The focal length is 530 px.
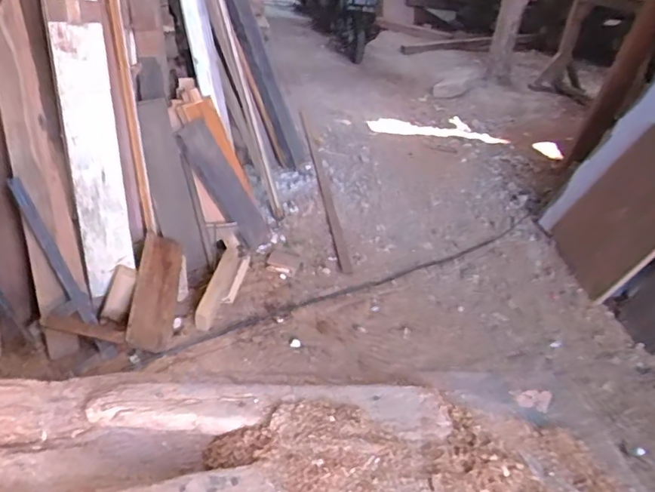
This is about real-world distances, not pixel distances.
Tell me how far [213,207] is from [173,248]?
235 mm

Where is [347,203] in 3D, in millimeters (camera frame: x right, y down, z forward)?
(87, -184, 2274)

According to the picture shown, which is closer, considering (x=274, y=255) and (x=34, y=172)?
(x=34, y=172)

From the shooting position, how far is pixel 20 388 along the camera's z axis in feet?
1.328

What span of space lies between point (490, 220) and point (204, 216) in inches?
49.13

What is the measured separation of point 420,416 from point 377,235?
166.8cm

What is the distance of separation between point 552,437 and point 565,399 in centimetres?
4.9

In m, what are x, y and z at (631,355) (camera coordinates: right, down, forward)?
(0.900, 0.324, 1.553)

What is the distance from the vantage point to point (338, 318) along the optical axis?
159.9cm

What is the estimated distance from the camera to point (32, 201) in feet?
4.217

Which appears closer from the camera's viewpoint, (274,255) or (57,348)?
(57,348)

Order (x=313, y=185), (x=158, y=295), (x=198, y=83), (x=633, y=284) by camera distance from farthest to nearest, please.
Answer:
(x=313, y=185) → (x=198, y=83) → (x=633, y=284) → (x=158, y=295)

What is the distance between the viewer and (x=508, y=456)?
0.384 metres

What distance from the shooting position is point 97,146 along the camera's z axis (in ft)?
4.536

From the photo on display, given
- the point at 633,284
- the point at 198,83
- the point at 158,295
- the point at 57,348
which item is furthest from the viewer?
the point at 198,83

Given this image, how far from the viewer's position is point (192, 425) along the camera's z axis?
38.2 cm

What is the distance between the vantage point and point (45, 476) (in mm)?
349

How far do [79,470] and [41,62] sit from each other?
1.270m

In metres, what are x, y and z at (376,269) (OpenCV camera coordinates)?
(0.171, 0.081, 1.843)

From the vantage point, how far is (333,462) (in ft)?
1.147

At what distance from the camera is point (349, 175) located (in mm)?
2544

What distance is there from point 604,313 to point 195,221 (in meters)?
1.360

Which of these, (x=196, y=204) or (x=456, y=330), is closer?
(x=456, y=330)
